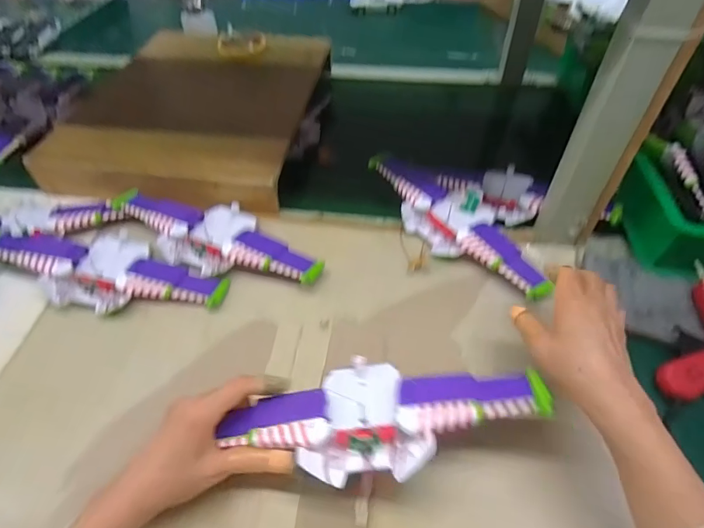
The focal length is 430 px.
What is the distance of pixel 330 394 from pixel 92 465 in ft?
0.738

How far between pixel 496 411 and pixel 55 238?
0.556 meters

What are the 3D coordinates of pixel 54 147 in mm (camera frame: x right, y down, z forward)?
(-409, -160, 592)

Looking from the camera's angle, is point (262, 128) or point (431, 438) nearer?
point (431, 438)

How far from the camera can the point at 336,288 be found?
50.5 centimetres

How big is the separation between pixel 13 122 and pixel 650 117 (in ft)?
3.038

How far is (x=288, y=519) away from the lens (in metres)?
0.357

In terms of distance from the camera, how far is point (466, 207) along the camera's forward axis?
22.28 inches

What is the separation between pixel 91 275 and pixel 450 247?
0.428 metres

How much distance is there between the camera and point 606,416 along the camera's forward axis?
306mm

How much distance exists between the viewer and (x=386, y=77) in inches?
34.00

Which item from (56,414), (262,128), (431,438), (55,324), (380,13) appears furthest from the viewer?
(380,13)

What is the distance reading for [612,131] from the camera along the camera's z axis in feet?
1.383

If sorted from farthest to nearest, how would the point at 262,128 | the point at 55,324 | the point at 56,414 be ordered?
1. the point at 262,128
2. the point at 55,324
3. the point at 56,414

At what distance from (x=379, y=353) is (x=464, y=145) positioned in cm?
65.7

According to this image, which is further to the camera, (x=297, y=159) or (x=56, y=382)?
(x=297, y=159)

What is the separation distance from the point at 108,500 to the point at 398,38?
1051 millimetres

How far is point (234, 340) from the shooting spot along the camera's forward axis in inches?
18.41

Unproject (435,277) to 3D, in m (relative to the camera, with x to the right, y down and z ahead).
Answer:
(0.101, 0.016, 0.521)

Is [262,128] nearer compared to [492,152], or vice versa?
[262,128]

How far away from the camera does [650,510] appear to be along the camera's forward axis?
28.8cm

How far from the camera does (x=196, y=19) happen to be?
0.889 m

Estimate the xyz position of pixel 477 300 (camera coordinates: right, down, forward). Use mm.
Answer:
(144, 42, 494)
